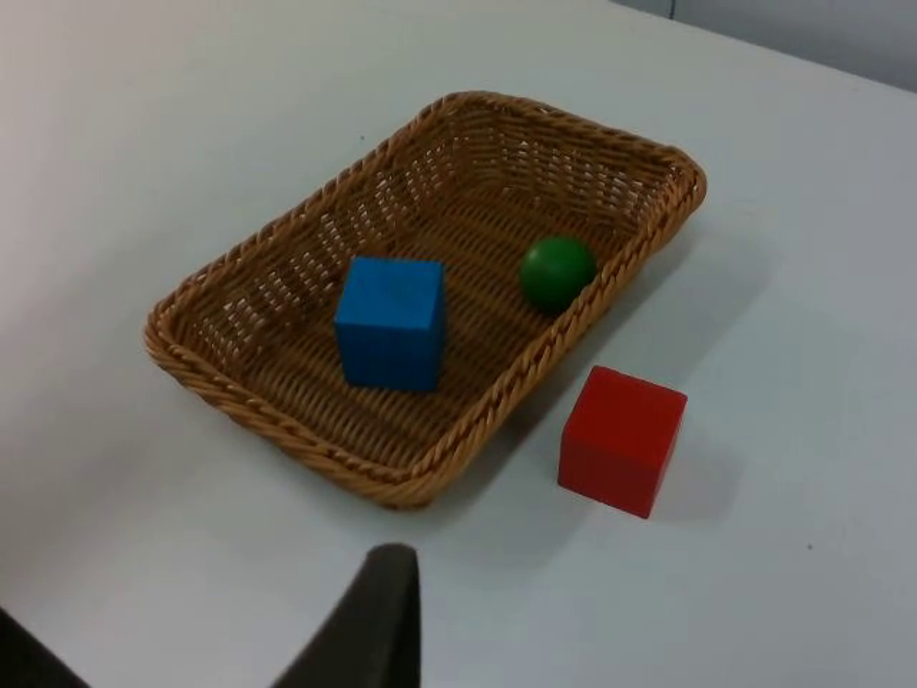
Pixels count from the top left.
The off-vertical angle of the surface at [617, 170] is 16 deg.
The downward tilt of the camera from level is 48 deg.
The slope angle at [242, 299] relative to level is 73 deg.
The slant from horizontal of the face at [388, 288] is 1 deg.
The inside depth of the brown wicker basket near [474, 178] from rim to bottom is 5.2 cm.
